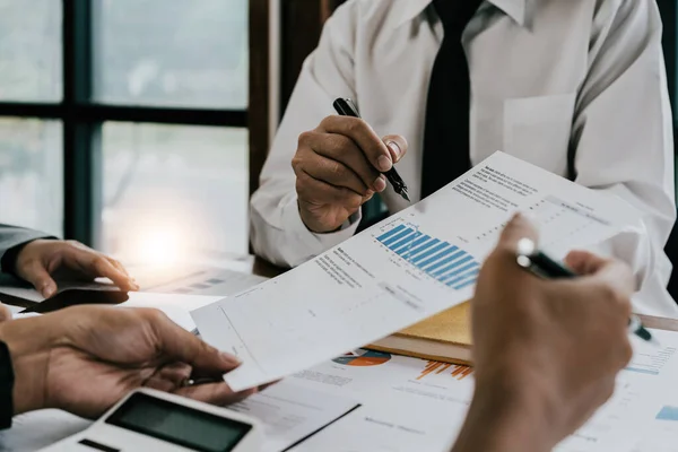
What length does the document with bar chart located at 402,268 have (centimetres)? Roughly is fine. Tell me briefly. End to end, the document with bar chart located at 402,268 spans about 28 centimeters.
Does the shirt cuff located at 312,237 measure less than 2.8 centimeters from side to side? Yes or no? no
